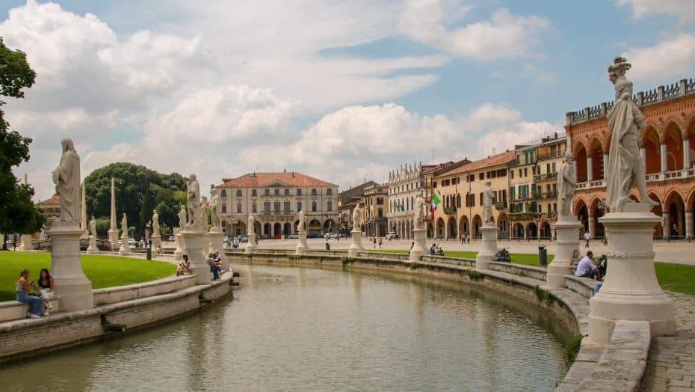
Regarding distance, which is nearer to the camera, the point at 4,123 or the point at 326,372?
the point at 326,372

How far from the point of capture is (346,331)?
19438 millimetres

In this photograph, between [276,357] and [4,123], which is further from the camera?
[4,123]

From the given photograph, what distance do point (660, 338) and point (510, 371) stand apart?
3996mm

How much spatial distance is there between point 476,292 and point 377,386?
15798mm

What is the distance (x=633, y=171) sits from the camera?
11.3 metres

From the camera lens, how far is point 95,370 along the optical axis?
14562mm

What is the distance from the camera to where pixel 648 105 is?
60625mm

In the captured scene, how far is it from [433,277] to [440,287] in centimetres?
427

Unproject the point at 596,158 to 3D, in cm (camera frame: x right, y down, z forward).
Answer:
(2641, -400, 7150)

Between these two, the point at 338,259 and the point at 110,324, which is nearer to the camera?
the point at 110,324

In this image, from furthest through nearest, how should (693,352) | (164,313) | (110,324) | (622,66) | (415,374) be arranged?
(164,313) → (110,324) → (415,374) → (622,66) → (693,352)

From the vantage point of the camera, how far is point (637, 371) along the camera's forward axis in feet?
25.8

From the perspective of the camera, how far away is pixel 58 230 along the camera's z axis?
56.0ft

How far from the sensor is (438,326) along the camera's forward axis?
19859 mm

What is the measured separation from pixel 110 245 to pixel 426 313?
52.8m

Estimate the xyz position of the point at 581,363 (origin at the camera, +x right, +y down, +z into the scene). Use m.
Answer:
(3.26, 2.34, 9.43)

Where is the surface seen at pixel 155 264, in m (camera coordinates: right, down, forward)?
(-10.18, 3.62, 35.69)

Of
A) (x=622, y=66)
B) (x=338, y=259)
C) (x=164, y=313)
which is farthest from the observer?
(x=338, y=259)

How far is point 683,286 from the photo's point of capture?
20375 mm

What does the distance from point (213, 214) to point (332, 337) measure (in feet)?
83.3

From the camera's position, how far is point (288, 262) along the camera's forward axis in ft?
182

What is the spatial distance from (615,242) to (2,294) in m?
15.9
